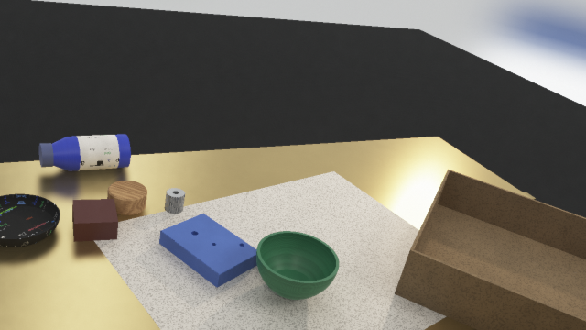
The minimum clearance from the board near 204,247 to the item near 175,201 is 0.034 meters.
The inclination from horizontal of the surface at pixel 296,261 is 50 deg.
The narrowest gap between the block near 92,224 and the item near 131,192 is 0.005 meters.
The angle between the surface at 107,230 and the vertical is 0 deg.
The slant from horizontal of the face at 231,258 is 0 deg.
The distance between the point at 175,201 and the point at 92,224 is 0.110 meters.
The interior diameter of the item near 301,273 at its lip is 0.082 meters.
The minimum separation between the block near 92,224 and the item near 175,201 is 0.063 meters.
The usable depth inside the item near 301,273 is 0.037 meters.
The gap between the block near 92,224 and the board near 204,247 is 0.046 meters.
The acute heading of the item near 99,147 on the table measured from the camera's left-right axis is 29 deg.
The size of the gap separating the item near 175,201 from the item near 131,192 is 0.022 meters.
